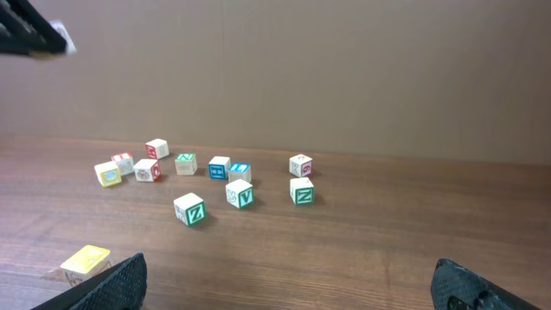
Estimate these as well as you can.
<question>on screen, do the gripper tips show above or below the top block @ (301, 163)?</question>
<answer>Below.</answer>
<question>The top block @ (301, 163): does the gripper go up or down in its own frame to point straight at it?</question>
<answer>Down.</answer>
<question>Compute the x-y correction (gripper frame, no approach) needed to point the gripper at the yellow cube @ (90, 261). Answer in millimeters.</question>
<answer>Left: 186 mm, then down: 125 mm.</answer>
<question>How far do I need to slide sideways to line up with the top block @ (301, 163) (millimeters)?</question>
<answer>Right: 19 mm.</answer>
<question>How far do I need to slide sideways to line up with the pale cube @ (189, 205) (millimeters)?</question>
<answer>Left: 138 mm.</answer>
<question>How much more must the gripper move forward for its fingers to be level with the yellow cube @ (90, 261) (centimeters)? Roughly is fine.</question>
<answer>Approximately 14 cm.</answer>
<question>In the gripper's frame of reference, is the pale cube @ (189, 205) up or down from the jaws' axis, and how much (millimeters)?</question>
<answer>Down: 147 mm.</answer>
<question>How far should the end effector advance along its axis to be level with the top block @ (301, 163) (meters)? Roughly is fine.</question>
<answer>Approximately 0.41 m.</answer>
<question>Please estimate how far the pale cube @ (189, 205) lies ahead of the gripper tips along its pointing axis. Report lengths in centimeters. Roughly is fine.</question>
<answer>Approximately 27 cm.</answer>
